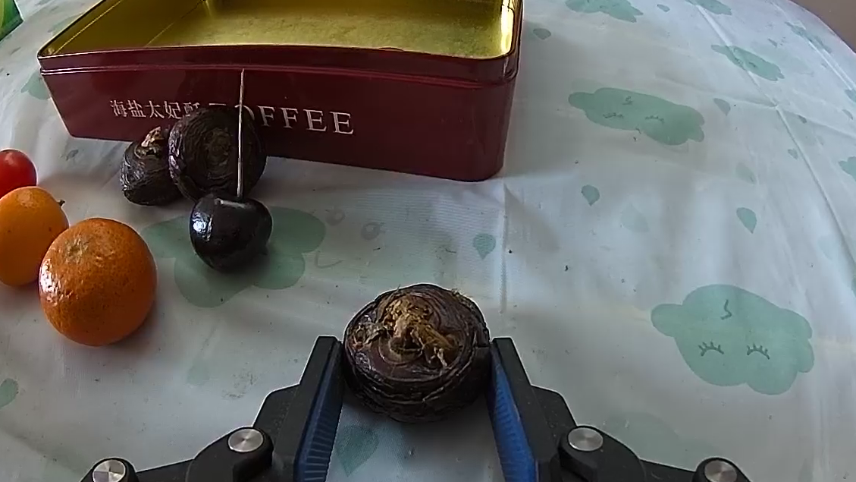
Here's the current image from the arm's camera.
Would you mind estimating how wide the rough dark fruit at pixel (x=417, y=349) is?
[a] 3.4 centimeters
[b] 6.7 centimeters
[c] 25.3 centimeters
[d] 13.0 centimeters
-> [a] 3.4 centimeters
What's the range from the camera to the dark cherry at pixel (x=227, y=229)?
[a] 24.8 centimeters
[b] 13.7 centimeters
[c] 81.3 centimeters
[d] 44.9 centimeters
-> [b] 13.7 centimeters
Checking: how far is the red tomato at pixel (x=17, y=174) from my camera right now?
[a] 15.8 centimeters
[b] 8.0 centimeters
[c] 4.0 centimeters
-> [a] 15.8 centimeters
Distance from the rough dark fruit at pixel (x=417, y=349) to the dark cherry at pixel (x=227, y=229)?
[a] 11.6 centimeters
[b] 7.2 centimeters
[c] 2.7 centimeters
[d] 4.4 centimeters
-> [b] 7.2 centimeters
